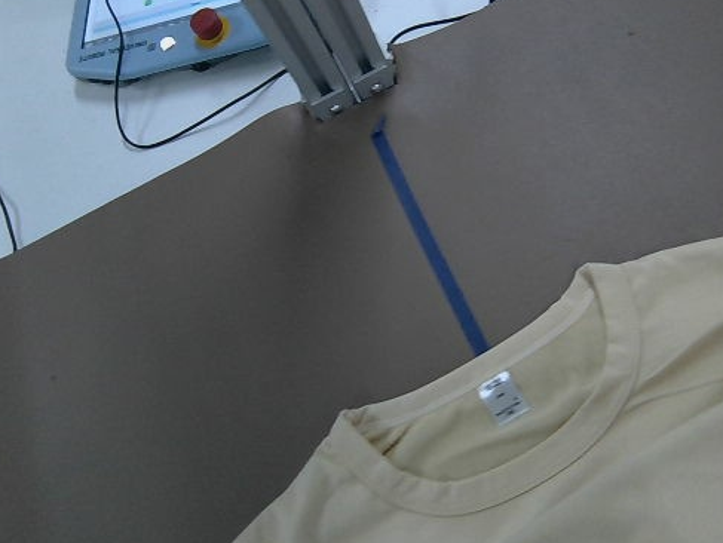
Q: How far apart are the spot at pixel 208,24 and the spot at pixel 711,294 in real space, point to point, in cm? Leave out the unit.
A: 50.4
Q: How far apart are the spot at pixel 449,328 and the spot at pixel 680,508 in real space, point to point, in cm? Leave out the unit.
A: 15.7
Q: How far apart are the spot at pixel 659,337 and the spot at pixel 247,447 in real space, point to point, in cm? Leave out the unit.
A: 25.3
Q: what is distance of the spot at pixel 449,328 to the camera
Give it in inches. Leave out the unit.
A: 16.4
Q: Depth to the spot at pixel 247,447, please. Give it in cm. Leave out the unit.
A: 43.2
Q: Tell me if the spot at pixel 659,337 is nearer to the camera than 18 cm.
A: No
